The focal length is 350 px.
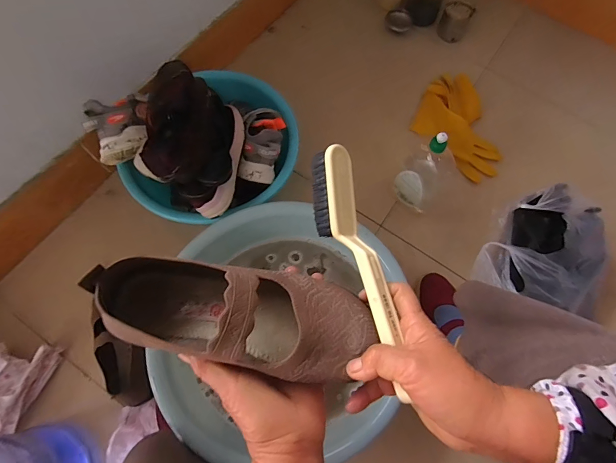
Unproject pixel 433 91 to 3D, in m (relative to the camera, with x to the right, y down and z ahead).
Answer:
(0.366, -0.403, 1.000)

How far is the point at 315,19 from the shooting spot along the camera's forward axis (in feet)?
3.734

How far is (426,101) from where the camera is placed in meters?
0.988

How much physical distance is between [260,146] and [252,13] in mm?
620

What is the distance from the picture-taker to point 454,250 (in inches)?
33.35

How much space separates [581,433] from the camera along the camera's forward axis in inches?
8.73

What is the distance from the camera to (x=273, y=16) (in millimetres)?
1115

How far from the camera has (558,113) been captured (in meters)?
1.108

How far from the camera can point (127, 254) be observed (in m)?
0.890

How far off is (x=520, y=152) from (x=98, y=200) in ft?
4.290

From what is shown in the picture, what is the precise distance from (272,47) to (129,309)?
103.3cm

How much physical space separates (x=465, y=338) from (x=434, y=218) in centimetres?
35.2

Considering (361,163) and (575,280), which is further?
(361,163)

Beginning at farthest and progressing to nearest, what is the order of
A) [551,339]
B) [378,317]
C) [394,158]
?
[394,158]
[551,339]
[378,317]

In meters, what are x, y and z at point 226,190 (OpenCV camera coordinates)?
(-0.144, -0.073, 0.650)

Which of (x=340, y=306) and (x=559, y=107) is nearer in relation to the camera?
(x=340, y=306)

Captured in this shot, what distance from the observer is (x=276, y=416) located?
277 millimetres

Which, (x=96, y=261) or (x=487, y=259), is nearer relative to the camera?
(x=487, y=259)

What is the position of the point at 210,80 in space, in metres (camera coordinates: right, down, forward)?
(-0.212, -0.334, 0.803)

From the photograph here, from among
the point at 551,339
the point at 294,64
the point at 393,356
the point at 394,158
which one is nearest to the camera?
the point at 393,356

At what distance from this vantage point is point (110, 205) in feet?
2.846

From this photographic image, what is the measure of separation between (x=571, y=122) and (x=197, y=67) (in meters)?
1.151

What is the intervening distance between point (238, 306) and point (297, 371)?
7.0 centimetres
